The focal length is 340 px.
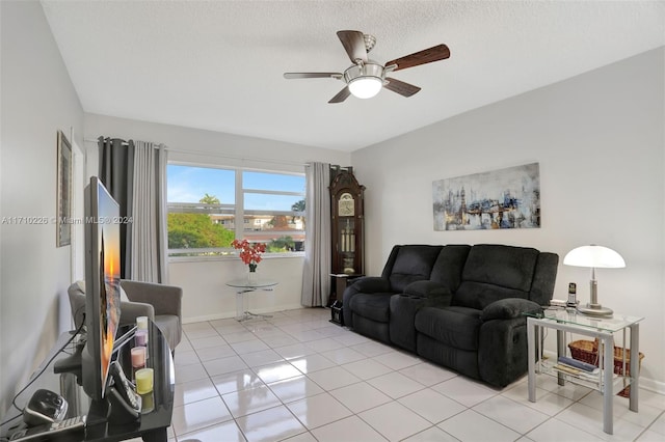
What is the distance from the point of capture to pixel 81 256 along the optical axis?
3.48 meters

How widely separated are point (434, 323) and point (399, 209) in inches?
84.1

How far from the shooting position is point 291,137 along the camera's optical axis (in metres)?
4.89

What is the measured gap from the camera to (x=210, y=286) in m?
4.52

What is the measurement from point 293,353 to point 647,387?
2903 mm

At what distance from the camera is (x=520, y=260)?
304 centimetres

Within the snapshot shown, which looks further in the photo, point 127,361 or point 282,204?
point 282,204

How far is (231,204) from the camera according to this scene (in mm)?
4793

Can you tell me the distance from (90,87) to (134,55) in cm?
94

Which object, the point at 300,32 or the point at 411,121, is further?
the point at 411,121

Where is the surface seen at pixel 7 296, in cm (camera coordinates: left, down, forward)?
(136, 32, 141)

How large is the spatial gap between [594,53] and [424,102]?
4.69 ft

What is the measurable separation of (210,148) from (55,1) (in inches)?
103

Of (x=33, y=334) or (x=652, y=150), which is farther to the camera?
(x=652, y=150)

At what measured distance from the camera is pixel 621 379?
7.30 ft

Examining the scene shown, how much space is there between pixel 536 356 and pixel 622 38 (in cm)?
247

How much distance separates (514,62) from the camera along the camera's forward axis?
2740mm

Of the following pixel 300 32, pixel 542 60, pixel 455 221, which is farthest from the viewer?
pixel 455 221

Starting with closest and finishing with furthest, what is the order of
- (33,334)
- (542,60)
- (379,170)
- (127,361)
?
(127,361) < (33,334) < (542,60) < (379,170)

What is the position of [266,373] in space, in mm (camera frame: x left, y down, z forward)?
(566, 1306, 2879)

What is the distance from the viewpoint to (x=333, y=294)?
5.00m

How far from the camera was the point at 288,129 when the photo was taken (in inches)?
176

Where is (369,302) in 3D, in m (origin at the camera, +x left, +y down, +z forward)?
(-0.41, 0.90, 3.70)
